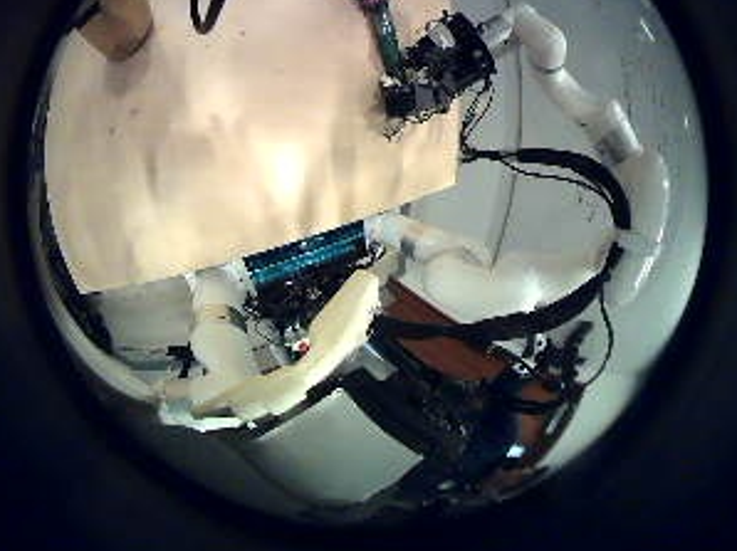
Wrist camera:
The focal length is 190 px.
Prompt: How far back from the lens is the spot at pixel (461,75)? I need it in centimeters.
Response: In camera coordinates, the spot at pixel (461,75) has a depth of 18.9 centimeters.

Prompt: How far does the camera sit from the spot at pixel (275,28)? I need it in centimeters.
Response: The distance between the lens and the spot at pixel (275,28) is 9.0 centimeters.

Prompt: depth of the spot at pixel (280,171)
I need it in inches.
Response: The camera is separated from the spot at pixel (280,171) by 10.6 inches.

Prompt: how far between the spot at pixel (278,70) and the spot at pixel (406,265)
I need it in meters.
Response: The straight-line distance between the spot at pixel (278,70) and the spot at pixel (406,265) is 1.852 meters.

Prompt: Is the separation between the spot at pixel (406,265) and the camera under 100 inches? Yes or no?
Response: yes

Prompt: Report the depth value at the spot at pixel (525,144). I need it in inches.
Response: Along the camera's viewing axis, the spot at pixel (525,144) is 24.2 inches out.

